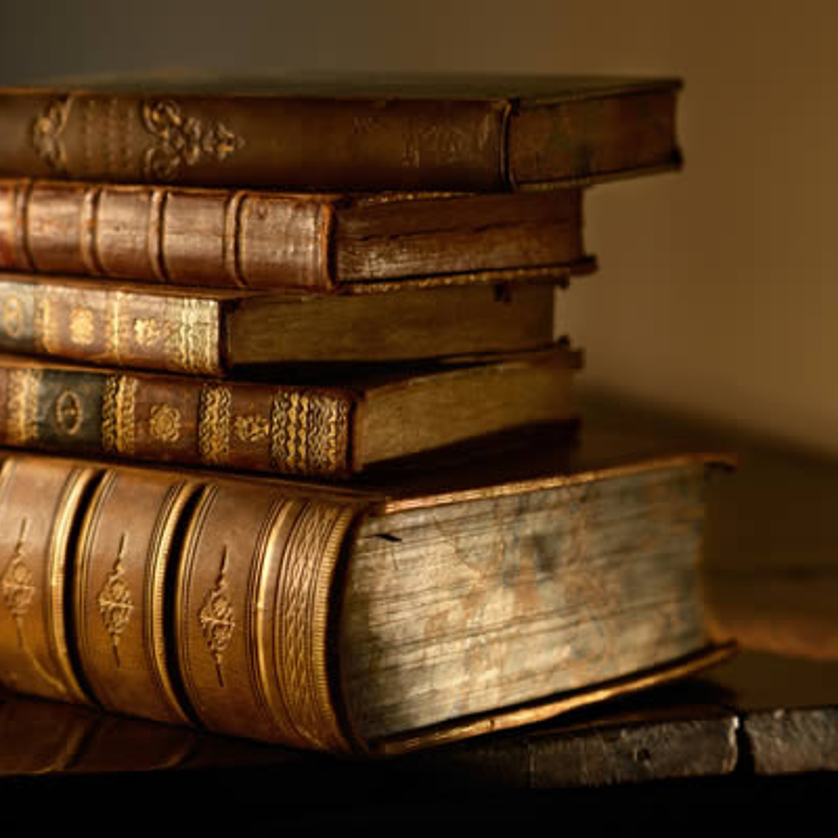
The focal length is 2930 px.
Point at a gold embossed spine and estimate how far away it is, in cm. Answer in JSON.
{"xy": [128, 591], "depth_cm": 90.9}
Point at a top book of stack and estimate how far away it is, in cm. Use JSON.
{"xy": [325, 133], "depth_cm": 90.3}
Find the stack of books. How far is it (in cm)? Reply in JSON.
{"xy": [223, 415], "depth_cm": 89.9}
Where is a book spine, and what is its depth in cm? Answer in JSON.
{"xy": [61, 575], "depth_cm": 92.6}
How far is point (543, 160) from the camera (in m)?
0.906
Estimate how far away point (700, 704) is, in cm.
94.2
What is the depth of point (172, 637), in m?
0.898
